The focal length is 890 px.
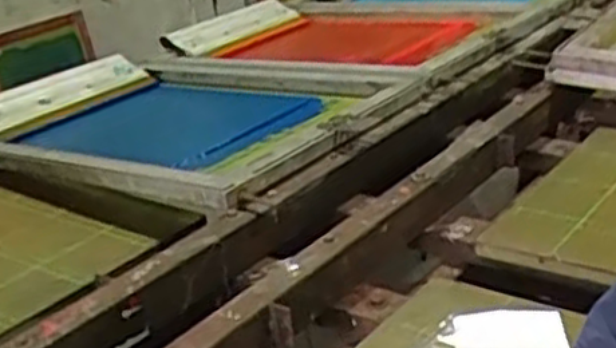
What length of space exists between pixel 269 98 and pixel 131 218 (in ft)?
1.32

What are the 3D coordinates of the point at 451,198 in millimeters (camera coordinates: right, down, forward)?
(182, 31, 1126)

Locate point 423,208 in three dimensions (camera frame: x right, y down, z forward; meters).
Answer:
(0.141, 0.042, 1.083)

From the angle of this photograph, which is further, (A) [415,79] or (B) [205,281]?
(A) [415,79]

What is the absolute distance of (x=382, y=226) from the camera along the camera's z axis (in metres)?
1.01

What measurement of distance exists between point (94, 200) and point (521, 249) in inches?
22.25

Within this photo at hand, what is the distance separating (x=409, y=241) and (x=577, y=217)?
0.20 meters

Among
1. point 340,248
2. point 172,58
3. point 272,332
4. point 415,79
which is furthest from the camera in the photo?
point 172,58

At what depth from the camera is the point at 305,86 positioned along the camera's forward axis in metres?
1.48

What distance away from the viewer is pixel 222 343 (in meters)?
0.82

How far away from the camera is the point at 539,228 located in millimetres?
1027

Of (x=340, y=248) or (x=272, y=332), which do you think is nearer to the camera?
(x=272, y=332)

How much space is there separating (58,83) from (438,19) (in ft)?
2.50

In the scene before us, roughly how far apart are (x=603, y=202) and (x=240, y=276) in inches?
17.46

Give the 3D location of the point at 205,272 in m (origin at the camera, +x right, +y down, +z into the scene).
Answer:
(-0.113, 0.109, 0.991)

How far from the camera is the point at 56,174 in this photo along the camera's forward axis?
1235 mm

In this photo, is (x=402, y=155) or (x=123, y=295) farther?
(x=402, y=155)

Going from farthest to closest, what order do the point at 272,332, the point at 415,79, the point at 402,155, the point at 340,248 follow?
the point at 415,79 → the point at 402,155 → the point at 340,248 → the point at 272,332

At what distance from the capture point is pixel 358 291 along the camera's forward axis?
0.96 m

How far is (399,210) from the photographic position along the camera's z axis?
41.19 inches

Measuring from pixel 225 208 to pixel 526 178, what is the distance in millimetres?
459

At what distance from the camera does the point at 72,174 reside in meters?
1.21

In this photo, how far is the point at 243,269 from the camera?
3.372 ft
